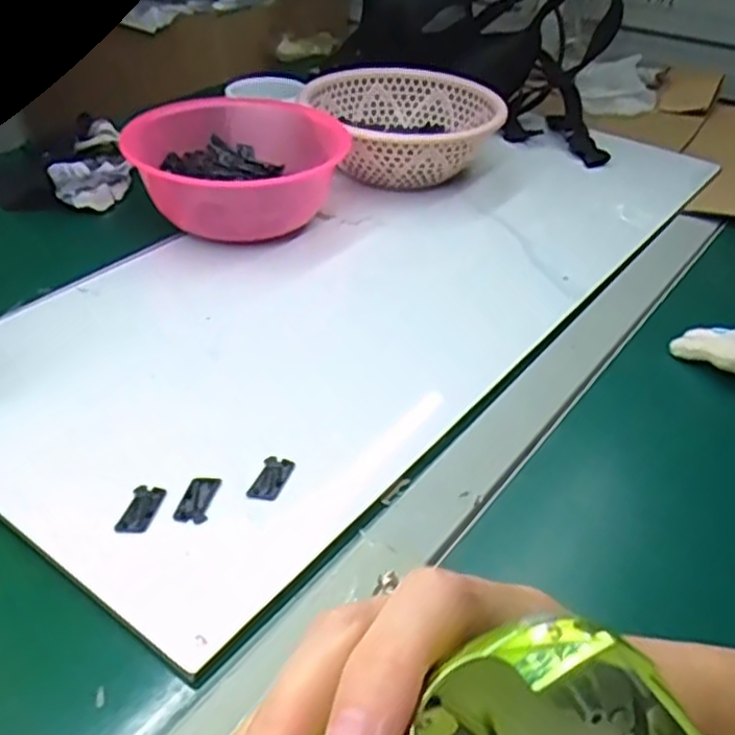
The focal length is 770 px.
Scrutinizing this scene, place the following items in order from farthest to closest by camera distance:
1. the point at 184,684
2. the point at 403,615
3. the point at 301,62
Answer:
the point at 301,62 → the point at 184,684 → the point at 403,615

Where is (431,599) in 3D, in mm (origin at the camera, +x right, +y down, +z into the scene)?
(12, 44, 146)

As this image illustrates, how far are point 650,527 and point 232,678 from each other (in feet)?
1.236

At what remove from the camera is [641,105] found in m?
1.017

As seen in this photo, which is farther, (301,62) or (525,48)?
(301,62)

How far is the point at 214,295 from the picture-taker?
61.0 centimetres

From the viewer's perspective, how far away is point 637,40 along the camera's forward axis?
125.6cm

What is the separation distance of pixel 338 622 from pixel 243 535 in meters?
0.269

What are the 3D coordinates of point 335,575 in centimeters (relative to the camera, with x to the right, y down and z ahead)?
(-1.7, 10.9, 40.3)

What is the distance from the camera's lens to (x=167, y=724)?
0.343 metres

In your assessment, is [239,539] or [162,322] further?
[162,322]

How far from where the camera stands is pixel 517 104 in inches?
35.57

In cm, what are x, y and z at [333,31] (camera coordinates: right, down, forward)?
(-5.6, -55.5, 127.0)

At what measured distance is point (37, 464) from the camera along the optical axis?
1.501 ft

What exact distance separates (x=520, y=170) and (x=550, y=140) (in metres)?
0.069

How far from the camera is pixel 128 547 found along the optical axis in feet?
1.343

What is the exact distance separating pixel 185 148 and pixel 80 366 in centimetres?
29.2

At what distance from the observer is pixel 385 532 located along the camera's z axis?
1.399 ft

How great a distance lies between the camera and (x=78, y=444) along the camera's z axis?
0.473 metres

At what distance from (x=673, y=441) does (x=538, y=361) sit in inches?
4.69

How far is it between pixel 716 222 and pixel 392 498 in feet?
1.602

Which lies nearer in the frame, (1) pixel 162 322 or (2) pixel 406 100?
(1) pixel 162 322

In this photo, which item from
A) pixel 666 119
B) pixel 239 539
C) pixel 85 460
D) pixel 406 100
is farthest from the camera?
pixel 666 119
